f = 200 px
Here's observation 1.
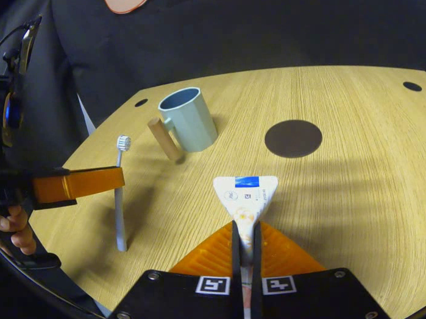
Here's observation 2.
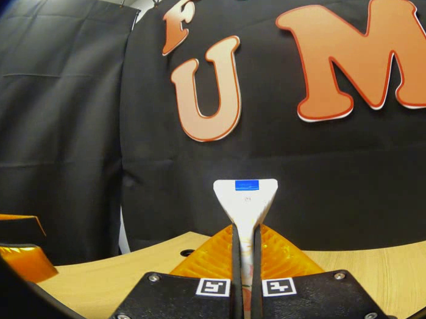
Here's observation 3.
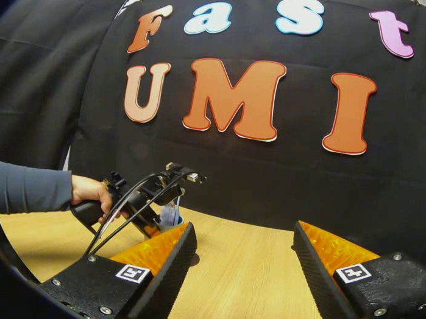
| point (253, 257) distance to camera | 47.7 cm |
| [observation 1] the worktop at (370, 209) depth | 15.3 cm |
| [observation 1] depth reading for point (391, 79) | 28.6 cm |
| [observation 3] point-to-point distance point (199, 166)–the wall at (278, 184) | 30.1 cm |
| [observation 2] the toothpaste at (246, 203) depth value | 14.6 cm |
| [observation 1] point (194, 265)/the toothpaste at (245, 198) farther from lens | The toothpaste at (245, 198) |
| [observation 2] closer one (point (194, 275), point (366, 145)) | Point (194, 275) |
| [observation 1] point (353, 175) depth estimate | 19.0 cm |
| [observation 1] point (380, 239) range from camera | 12.5 cm |
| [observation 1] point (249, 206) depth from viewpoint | 14.4 cm |
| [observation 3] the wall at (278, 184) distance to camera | 62.5 cm |
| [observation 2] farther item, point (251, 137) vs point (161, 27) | Point (161, 27) |
